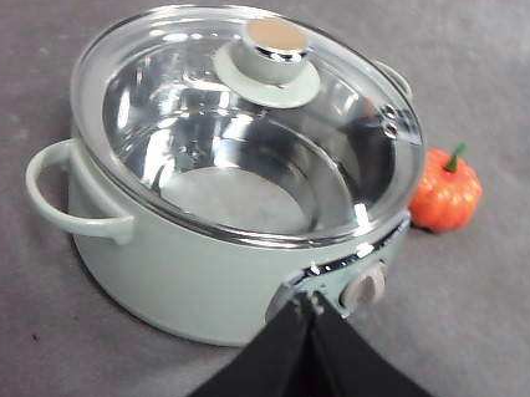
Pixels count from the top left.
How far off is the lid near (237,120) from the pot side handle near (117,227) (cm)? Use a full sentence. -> The segment joining the pot side handle near (117,227) and the lid near (237,120) has a length of 20 cm.
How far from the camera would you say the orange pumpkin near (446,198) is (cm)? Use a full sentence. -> The z-distance from the camera to the orange pumpkin near (446,198) is 51 cm.
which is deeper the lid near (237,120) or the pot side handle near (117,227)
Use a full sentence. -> Of the pair the lid near (237,120) and the pot side handle near (117,227), the one farther out is the lid.
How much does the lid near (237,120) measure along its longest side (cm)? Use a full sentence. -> The overall length of the lid near (237,120) works out to 24 cm.
